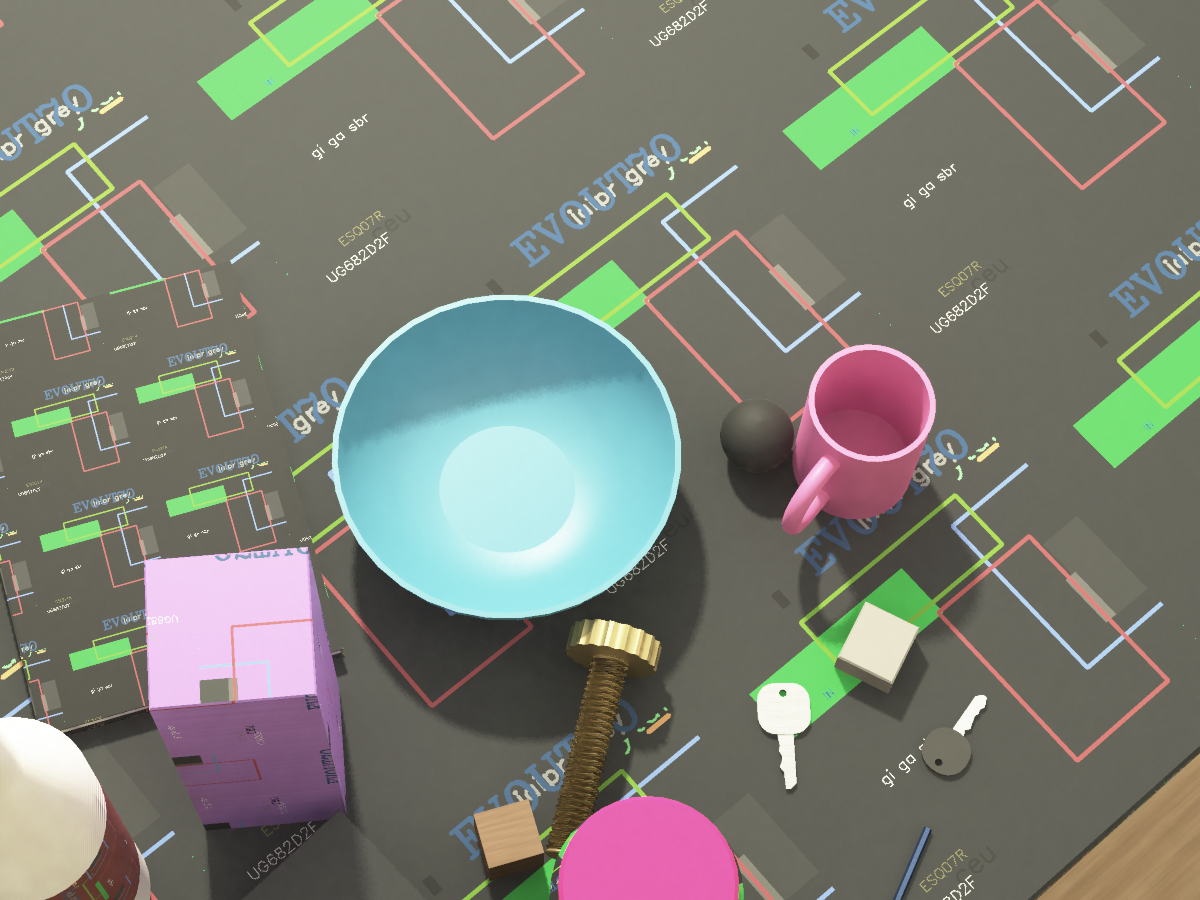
1. Distance from camera: which is greater, the key at 784,721 or the box at 245,686?
The key.
2. what depth is the spot at pixel 1090,634 at
Measure in feet.
4.5 ft.
3. how far between the ball at 757,435 and the spot at pixel 72,649
Measure in feet.
1.2 ft.
4. the camera and the ball at 757,435 less than 3 ft apart?
No.
5. Find the distance between the spot at pixel 429,549 and the camera. Measure in feet.
4.4 ft.
